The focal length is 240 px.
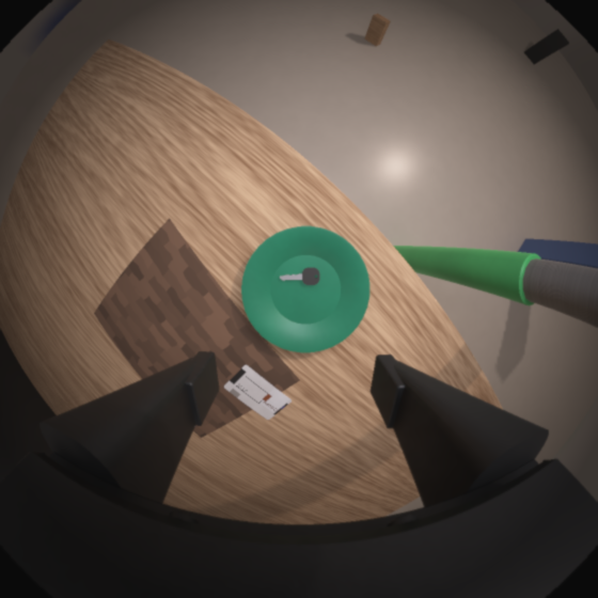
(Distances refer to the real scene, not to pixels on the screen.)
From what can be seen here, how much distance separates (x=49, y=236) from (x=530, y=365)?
92.33 inches

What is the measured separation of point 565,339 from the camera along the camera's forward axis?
1.070 metres

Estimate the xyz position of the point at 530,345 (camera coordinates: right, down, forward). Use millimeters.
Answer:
(1553, 312, 1063)

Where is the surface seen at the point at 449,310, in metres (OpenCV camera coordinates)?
(0.721, 0.054, 1.002)

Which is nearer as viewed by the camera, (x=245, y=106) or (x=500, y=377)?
(x=245, y=106)

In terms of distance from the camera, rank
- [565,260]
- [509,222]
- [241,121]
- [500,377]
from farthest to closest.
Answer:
[500,377] → [509,222] → [565,260] → [241,121]

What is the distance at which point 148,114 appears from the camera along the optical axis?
9.14 inches

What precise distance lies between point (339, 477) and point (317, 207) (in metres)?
0.463

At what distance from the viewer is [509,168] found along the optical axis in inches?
32.82

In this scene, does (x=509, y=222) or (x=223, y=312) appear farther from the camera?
(x=509, y=222)

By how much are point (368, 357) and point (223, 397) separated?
21.7cm

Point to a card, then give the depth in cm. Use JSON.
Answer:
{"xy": [256, 393], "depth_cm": 32.0}

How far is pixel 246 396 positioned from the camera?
32.1 centimetres

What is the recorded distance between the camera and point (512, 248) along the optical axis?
3.060ft

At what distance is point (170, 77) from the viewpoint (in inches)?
8.57

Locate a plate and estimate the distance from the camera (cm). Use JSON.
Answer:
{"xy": [298, 302], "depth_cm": 28.9}

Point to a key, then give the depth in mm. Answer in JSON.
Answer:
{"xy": [304, 277], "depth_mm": 280}

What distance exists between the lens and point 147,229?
27.1 cm

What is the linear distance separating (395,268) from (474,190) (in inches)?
42.04

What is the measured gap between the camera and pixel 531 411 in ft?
3.965
